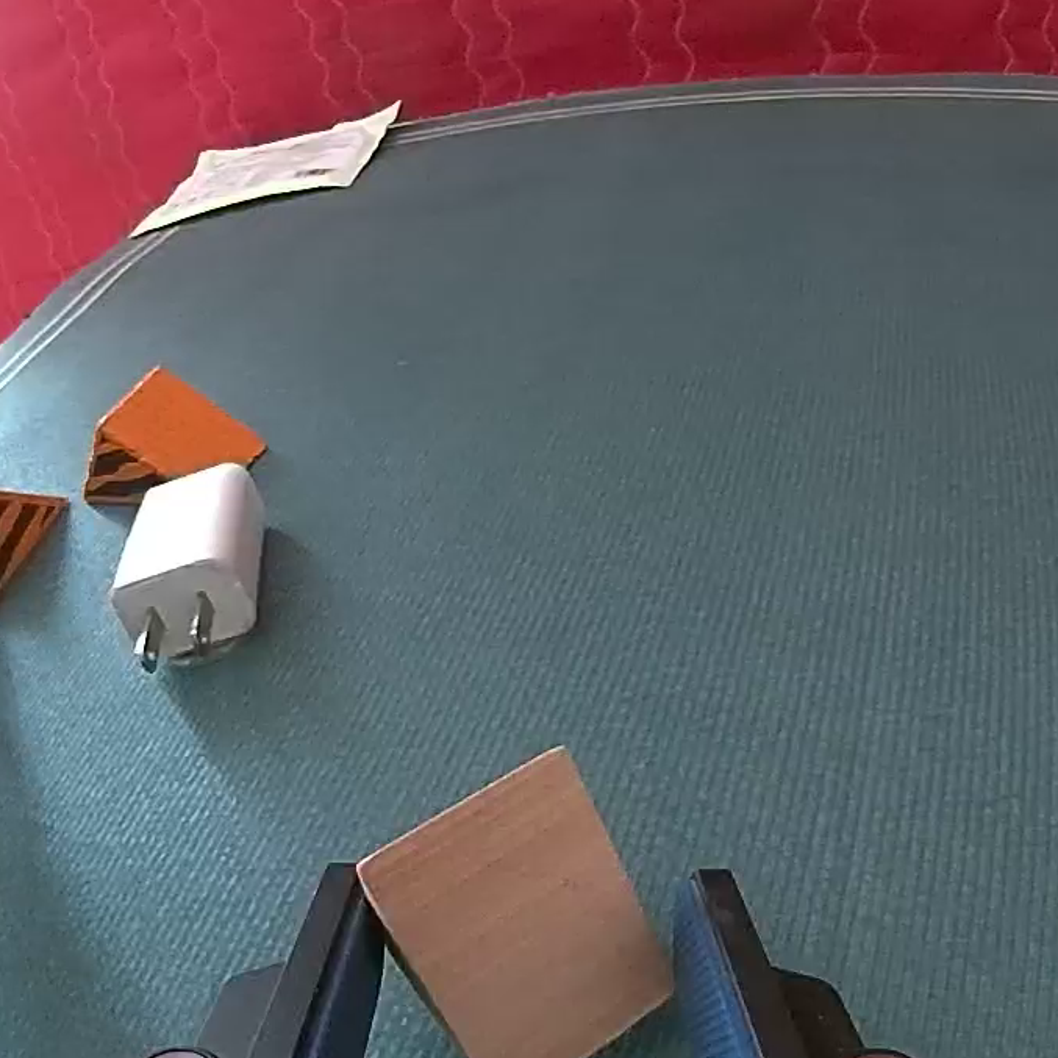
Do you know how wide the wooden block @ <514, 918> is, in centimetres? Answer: 2.9 centimetres.
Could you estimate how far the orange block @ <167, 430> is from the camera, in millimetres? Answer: 256 millimetres.
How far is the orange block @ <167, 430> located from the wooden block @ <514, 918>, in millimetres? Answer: 196 millimetres.
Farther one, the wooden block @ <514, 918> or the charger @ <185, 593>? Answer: The charger.
